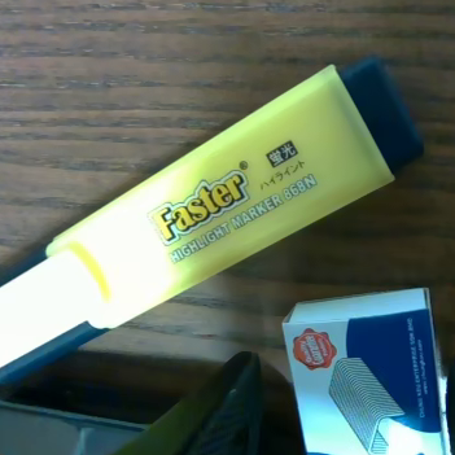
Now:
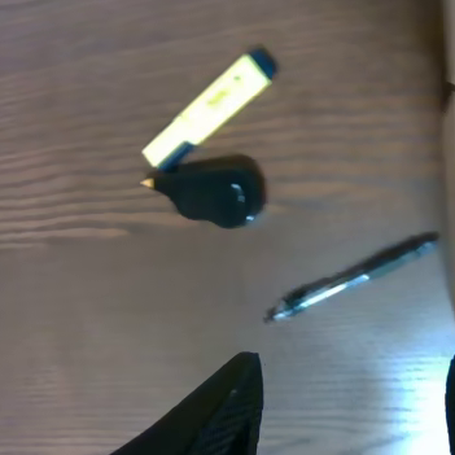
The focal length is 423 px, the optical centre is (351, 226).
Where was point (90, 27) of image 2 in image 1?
out of view
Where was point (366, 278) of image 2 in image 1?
out of view
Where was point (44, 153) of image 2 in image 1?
out of view
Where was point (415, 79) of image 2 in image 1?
out of view
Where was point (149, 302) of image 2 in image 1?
out of view
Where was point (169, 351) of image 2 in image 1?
out of view
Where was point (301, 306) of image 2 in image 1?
out of view
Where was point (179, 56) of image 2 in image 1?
[95, 19]
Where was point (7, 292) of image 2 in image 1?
out of view
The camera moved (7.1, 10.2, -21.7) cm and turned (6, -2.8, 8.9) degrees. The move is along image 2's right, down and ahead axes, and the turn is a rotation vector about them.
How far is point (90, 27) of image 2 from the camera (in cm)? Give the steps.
In image 1: out of view, so can't triangulate
Depth: about 32.6 cm
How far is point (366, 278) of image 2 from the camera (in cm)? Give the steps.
In image 1: out of view, so can't triangulate
Depth: about 31.2 cm
